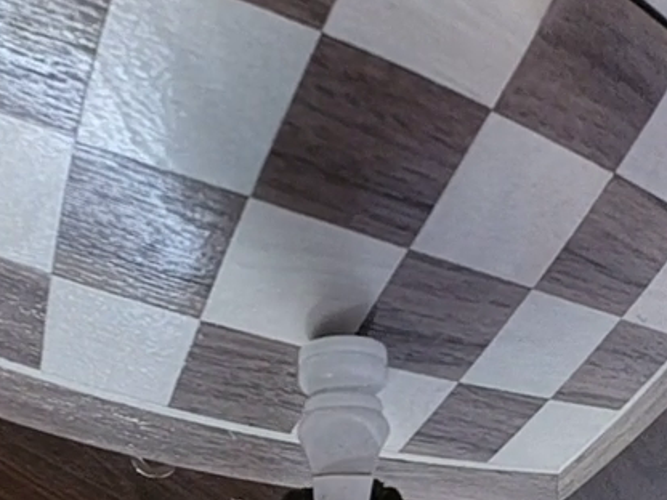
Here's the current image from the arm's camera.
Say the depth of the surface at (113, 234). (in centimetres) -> ~9.1 centimetres.
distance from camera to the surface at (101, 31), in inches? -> ~2.8 inches.
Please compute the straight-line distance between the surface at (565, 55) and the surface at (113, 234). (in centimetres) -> ~8.3 centimetres.
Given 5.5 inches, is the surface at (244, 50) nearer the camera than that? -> Yes.
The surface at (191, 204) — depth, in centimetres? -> ~8.9 centimetres.
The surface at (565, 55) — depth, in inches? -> ~3.1 inches.
